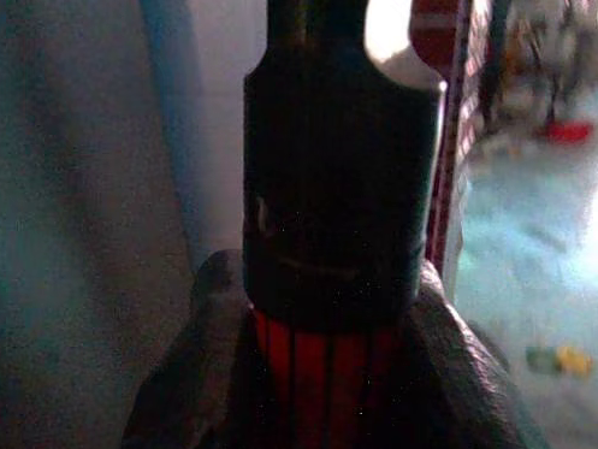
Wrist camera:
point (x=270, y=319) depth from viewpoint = 6 centimeters
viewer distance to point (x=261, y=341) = 7 centimeters
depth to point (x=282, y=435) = 7 centimeters
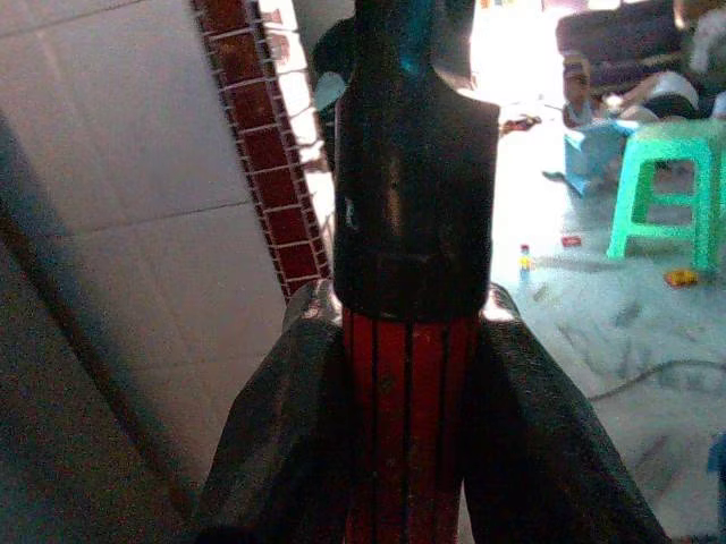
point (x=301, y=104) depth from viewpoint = 57 centimeters
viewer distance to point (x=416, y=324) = 6 centimeters
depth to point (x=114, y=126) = 55 centimeters
